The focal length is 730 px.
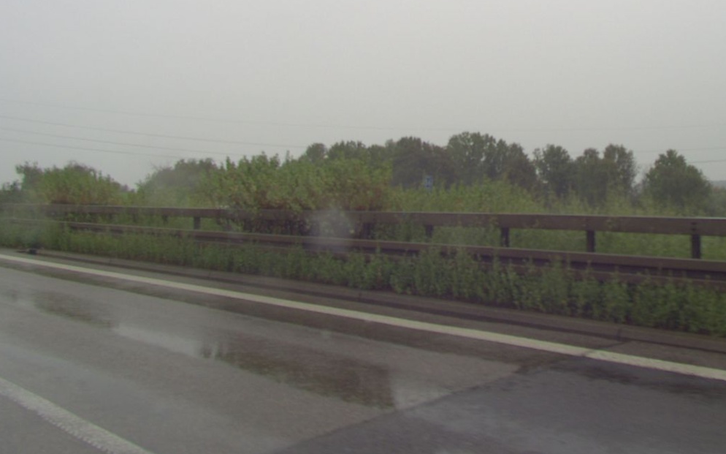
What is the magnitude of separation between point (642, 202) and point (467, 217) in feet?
8.16

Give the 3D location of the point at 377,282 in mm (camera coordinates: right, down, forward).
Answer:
(236, 741, 10283)

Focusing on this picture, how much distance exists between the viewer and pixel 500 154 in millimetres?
11458

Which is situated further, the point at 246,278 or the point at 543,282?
the point at 246,278

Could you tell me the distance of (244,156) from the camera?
14.1 meters

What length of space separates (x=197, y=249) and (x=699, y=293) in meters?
9.91

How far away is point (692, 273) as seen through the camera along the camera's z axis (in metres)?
7.05

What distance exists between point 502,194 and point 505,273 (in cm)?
124

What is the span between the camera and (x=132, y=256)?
16.0 meters

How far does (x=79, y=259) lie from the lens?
17.3m

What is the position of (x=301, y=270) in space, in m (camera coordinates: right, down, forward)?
(-0.93, 0.66, 11.79)

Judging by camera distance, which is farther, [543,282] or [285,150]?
[285,150]

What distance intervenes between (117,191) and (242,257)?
7086 millimetres

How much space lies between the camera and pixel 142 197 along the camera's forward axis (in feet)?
58.7

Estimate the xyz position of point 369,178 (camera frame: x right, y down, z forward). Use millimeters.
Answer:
(138, -731, 11227)

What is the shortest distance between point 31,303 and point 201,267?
28.8 ft

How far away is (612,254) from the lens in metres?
7.58

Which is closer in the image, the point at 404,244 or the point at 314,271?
the point at 404,244

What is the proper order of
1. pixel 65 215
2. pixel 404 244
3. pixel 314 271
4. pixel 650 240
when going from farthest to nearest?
pixel 65 215 → pixel 314 271 → pixel 404 244 → pixel 650 240

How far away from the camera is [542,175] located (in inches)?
371

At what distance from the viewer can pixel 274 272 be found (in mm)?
12275

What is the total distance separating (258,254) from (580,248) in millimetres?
5831

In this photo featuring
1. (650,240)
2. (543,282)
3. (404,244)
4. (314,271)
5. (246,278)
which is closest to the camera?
(650,240)
